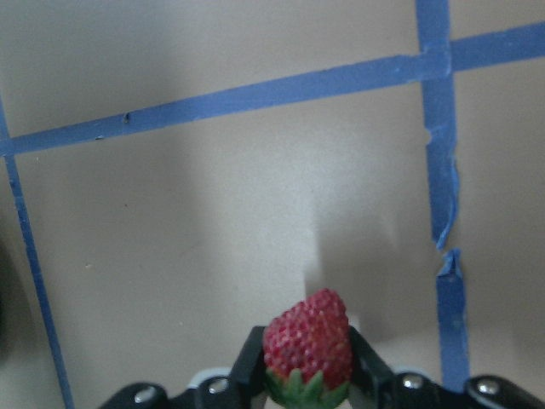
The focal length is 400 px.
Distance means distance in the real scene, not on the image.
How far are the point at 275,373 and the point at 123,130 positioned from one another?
0.133 meters

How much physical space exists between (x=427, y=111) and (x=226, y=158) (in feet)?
0.270

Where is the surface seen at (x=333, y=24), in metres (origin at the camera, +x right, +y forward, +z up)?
(0.021, 0.140, 0.064)

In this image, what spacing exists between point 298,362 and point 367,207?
2.38 inches

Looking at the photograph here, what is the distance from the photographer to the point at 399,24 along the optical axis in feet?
0.430

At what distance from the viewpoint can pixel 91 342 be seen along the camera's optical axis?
0.781 ft

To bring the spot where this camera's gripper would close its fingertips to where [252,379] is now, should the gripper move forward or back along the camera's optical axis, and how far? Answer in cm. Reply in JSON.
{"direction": "back", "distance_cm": 4.4}

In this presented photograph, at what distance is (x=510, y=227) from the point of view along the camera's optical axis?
12.9 centimetres

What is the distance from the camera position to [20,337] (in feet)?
0.889

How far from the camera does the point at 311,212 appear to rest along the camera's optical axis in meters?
0.159

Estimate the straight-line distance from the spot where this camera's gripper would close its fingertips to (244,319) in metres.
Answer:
0.035

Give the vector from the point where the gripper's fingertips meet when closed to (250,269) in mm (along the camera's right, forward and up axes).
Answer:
(-22, 16, 29)

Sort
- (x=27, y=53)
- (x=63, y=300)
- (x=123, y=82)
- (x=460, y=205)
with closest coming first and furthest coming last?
(x=460, y=205), (x=123, y=82), (x=27, y=53), (x=63, y=300)

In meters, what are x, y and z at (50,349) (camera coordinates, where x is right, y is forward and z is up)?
(-0.146, 0.258, -0.094)

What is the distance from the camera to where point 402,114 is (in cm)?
13.6

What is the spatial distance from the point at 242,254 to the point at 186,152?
52 mm

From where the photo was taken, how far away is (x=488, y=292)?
0.446 ft

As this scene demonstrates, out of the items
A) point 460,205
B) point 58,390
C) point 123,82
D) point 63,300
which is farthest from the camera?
point 58,390

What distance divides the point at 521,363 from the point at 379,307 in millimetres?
50

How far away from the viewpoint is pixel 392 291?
151 millimetres

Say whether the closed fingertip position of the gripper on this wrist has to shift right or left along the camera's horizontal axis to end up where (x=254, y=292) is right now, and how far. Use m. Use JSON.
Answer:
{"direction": "left", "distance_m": 0.021}

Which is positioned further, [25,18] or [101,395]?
[101,395]

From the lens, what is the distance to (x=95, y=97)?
196mm

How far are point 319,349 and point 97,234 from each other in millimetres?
145

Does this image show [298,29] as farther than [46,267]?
No

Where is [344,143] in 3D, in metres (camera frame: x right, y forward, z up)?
(0.026, 0.147, 0.023)

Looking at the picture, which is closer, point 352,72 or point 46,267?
point 352,72
